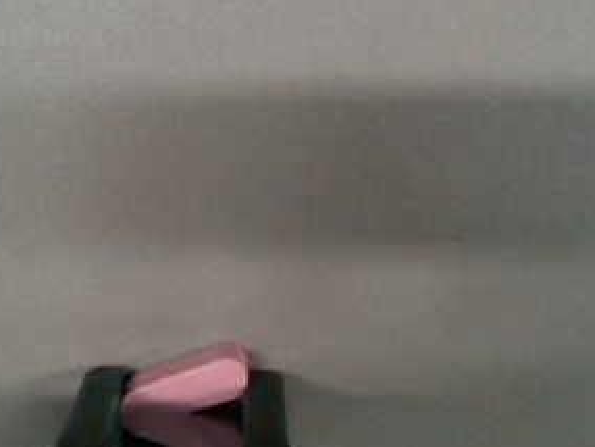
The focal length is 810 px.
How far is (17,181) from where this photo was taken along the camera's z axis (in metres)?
0.15

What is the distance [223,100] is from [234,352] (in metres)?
0.05

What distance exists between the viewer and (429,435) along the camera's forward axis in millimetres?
166

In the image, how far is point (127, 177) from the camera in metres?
0.15

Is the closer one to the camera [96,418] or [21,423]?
[96,418]

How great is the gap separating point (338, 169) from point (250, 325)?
35mm

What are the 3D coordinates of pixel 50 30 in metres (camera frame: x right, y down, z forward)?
(-0.045, -0.035, 0.141)

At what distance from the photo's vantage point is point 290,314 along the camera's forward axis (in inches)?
6.21

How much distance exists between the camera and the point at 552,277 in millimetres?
159

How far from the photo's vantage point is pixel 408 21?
145 millimetres

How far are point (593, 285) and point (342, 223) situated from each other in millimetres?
50

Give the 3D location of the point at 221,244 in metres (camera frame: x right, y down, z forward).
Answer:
(-0.015, 0.004, 0.153)

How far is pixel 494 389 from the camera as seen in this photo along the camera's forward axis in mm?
164

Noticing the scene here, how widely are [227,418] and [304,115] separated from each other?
58 mm

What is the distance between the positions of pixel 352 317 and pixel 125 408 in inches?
1.80

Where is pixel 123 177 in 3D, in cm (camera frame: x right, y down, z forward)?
(-3.3, -0.9, 14.9)

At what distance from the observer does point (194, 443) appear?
0.500 feet

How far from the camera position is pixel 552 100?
150mm
